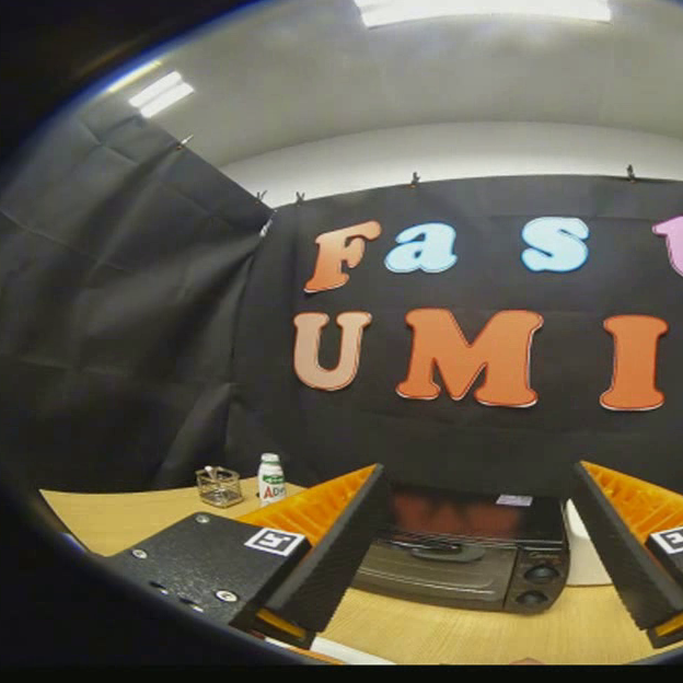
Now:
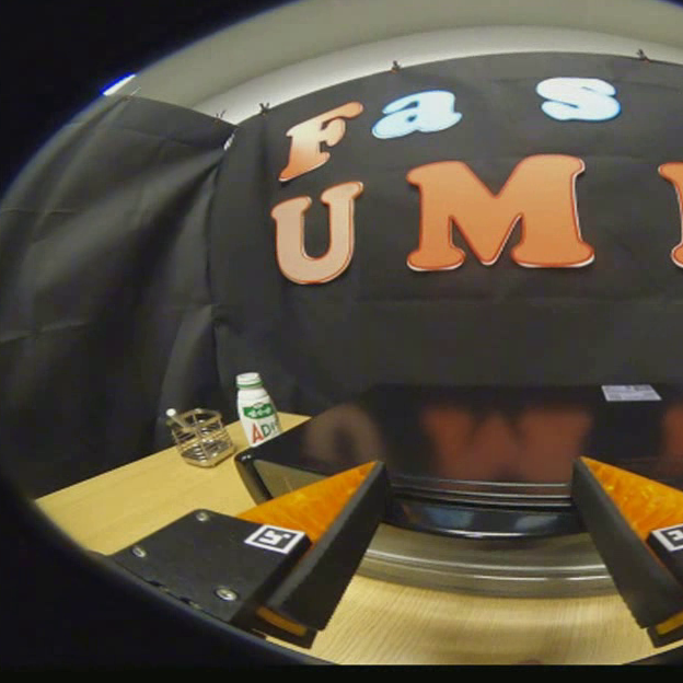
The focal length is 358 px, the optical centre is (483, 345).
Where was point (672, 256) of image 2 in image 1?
[600, 400]
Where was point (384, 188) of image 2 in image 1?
[387, 323]
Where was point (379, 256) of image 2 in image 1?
[376, 380]
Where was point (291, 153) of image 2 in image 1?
[317, 265]
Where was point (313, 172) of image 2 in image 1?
[333, 291]
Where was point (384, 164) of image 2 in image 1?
[390, 298]
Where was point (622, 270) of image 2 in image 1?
[559, 410]
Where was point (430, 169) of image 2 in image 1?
[424, 313]
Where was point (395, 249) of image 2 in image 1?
[389, 377]
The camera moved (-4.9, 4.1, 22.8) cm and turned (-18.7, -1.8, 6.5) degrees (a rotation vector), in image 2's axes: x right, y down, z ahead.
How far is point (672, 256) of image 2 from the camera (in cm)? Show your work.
Same point in image 1: (600, 400)
Lens distortion: too large to triangulate
Depth ≈ 62.3 cm
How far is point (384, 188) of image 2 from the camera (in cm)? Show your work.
Same point in image 1: (387, 323)
Lens distortion: too large to triangulate
Depth ≈ 71.0 cm
